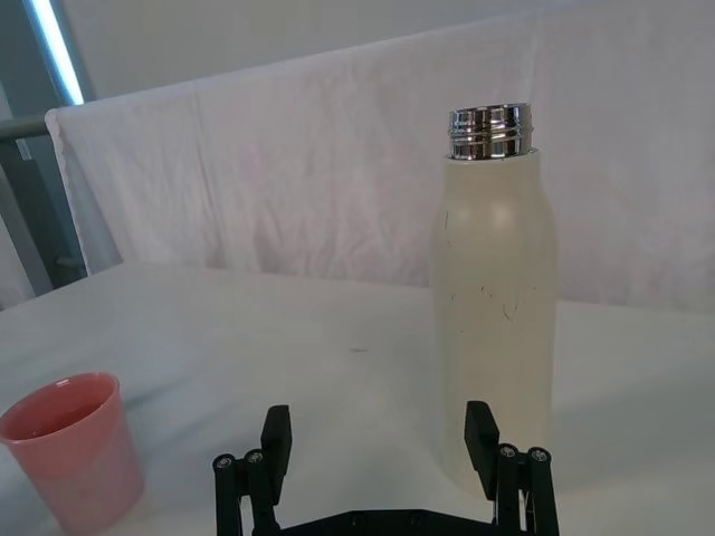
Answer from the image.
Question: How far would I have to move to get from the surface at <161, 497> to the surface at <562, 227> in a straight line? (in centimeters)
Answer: 49.0

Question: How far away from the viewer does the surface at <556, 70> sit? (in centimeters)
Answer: 46.9

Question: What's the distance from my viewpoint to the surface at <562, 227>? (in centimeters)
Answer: 52.7

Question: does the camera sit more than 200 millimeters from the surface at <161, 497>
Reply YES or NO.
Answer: YES

